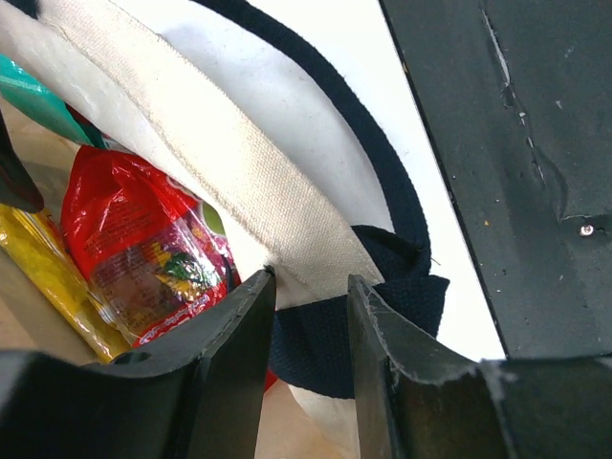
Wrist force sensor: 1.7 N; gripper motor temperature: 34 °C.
**Question:** Could you work out the distance between the canvas tote at <247, 163> and the point at <388, 35>? Answer in cm.
**Answer:** 20.8 centimeters

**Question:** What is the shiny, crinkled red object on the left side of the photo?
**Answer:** It is a red plastic package with printed pictures on it.

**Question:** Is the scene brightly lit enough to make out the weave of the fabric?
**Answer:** Yes, the lighting is bright enough for the fabric's weave to be seen.

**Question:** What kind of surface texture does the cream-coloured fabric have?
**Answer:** It has a visible woven texture.

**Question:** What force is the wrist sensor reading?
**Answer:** The wrist force sensor reads 1.7 N.

